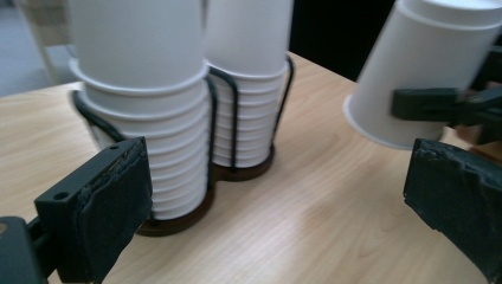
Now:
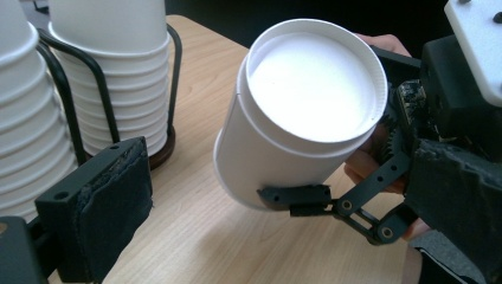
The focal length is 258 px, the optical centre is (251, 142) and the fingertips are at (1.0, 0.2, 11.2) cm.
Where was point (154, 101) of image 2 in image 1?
[268, 116]
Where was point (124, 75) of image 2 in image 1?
[252, 93]
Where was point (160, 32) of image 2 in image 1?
[282, 59]
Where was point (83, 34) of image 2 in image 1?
[228, 61]
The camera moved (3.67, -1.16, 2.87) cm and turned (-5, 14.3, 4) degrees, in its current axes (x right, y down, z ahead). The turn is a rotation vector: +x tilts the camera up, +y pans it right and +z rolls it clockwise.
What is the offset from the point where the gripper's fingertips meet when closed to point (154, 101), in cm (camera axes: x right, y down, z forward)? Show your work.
Match in image 1: (268, 116)
Lens distortion: small
With the camera's turn undone = (268, 116) rotated by (5, -14.3, -4) degrees = (200, 93)
Shift in x = 200 - 154 = 46 px
Pixels from centre = 200 - 251 = -51 px
Depth = (focal length * move right - pixels from centre * move ahead) / shift = (258 * 3.67 - (-51) * 2.87) / 46 = (946.86 - (-146.37)) / 46 = 1093.23 / 46 = 23.8 cm
Right of the camera = (x - centre x) * depth / focal length = (154 - 251) * 23.8 / 258 = -8.9 cm
Down from the camera = (y - centre y) * depth / focal length = (101 - 142) * 23.8 / 258 = -3.8 cm
Offset = (right, down, depth) - fingertips = (-8.9, -3.8, 23.8) - (1.0, 0.2, 11.2) = (-9.9, -4.0, 12.6) cm
Between the fingers? no
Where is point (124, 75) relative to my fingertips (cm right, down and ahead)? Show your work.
Match in image 1: (252, 93)
Lens distortion: small
With the camera's turn undone = (252, 93) rotated by (5, -14.3, -4) degrees = (181, 69)
Shift in x = 181 - 124 = 57 px
Pixels from centre = 181 - 251 = -70 px
Depth = (focal length * move right - pixels from centre * move ahead) / shift = (258 * 3.67 - (-70) * 2.87) / 57 = (946.86 - (-200.9)) / 57 = 1147.76 / 57 = 20.1 cm
Right of the camera = (x - centre x) * depth / focal length = (124 - 251) * 20.1 / 258 = -9.9 cm
Down from the camera = (y - centre y) * depth / focal length = (75 - 142) * 20.1 / 258 = -5.2 cm
Offset = (right, down, depth) - fingertips = (-9.9, -5.2, 20.1) - (1.0, 0.2, 11.2) = (-10.9, -5.4, 8.9) cm
Between the fingers? no
